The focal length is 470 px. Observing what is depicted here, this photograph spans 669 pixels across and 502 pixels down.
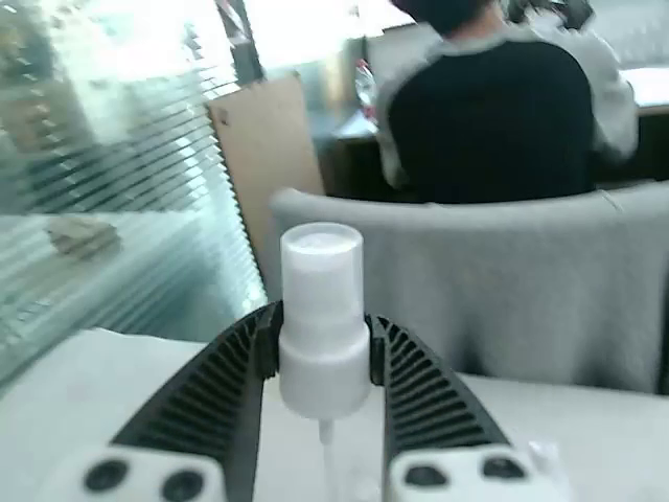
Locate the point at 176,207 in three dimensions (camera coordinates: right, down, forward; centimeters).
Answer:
(-39.1, -10.2, 110.5)

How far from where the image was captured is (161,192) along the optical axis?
1069mm

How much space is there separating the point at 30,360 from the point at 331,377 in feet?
2.855

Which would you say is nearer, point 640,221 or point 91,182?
point 640,221

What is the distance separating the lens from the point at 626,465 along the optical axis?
0.424 m

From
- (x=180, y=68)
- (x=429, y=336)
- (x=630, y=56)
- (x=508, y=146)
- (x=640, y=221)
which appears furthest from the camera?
(x=630, y=56)

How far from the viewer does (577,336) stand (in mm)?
494

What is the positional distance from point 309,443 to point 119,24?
915 mm

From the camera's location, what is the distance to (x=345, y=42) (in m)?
1.921

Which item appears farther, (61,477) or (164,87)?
(164,87)

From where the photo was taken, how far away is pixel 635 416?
467mm

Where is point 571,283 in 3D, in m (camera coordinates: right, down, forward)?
(0.223, 0.032, 0.462)

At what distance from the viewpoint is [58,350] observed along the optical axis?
757 mm

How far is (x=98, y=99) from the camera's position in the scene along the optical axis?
0.928 metres

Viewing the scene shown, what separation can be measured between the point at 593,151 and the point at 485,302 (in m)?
0.534

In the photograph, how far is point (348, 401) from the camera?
0.409 ft

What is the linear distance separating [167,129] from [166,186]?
0.132 m

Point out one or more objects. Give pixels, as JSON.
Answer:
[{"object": "thin tube", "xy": [326, 430]}]
